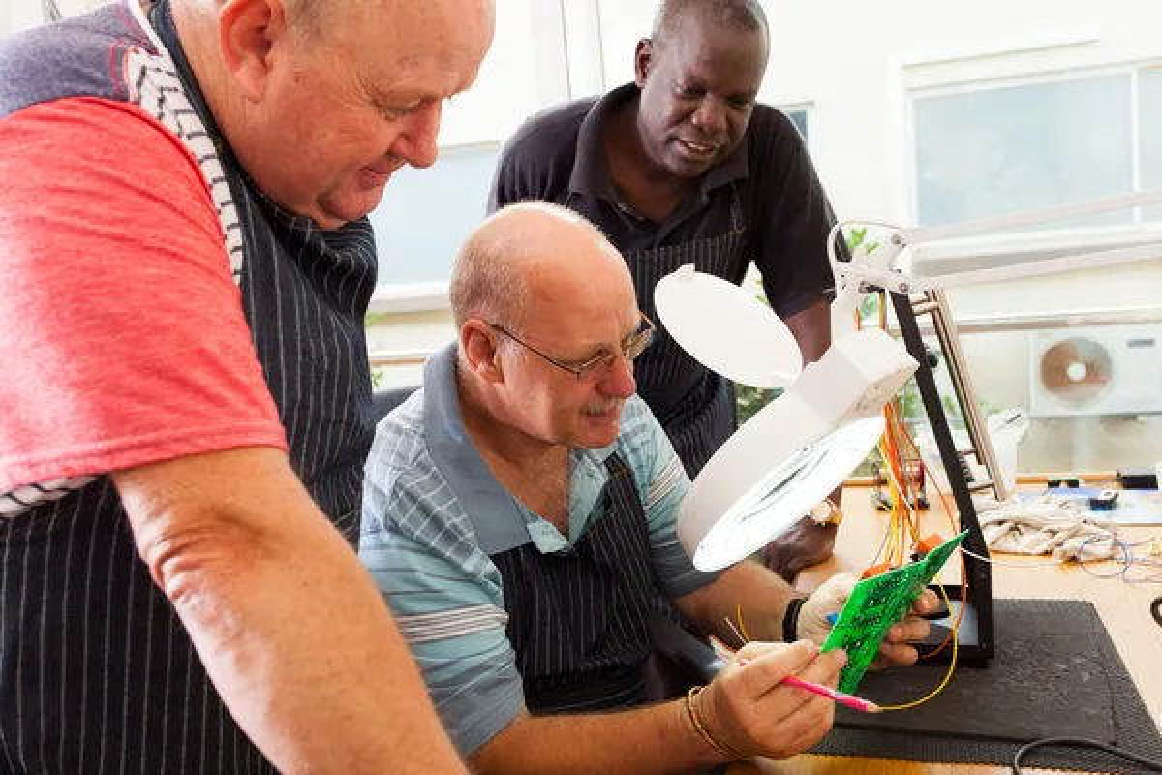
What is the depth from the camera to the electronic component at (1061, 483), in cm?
222.3
